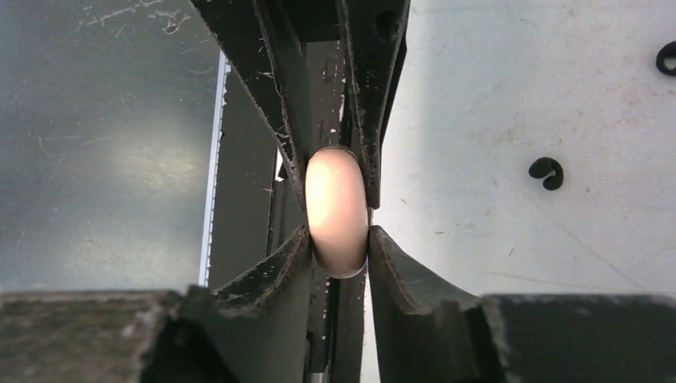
the surface at [73, 264] depth value	0.363 metres
the surface at [539, 39] depth value	0.279 metres
the surface at [131, 246] depth value	0.348 metres
the surface at [273, 165] depth value	0.320 metres
the surface at [477, 130] depth value	0.286 metres
the surface at [556, 120] depth value	0.273 metres
